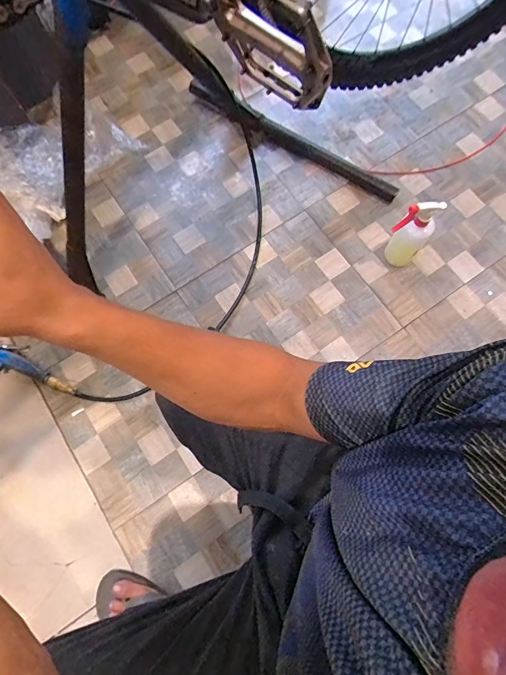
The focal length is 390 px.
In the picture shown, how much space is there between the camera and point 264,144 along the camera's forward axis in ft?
3.62

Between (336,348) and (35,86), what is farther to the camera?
(35,86)

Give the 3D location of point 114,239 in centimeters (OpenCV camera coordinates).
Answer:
(-36.7, -25.9, 104.0)

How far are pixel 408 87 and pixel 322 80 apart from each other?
1075 mm

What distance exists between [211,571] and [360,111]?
4.140ft

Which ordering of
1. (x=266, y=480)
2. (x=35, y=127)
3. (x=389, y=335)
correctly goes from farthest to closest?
(x=35, y=127) > (x=389, y=335) > (x=266, y=480)

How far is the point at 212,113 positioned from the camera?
1.15 metres

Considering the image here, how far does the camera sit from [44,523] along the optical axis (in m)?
0.86

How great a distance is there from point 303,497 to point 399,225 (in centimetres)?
63.0

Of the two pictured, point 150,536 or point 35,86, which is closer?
point 150,536

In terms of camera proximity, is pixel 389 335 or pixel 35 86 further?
pixel 35 86

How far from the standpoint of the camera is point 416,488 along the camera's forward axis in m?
0.24

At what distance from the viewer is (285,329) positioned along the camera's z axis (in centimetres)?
95.6

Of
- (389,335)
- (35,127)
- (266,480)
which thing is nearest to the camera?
(266,480)

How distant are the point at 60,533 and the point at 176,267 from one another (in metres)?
0.66

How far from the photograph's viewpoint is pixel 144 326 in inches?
11.24

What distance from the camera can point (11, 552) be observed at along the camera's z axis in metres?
0.84

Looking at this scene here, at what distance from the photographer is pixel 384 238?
102.4 centimetres

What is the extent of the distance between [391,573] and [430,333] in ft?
2.68

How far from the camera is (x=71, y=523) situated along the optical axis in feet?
2.80

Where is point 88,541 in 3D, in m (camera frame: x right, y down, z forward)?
(-0.351, 0.437, 0.840)

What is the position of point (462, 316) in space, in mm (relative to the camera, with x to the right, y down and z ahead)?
(512, -52, 962)

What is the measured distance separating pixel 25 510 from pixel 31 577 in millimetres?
137
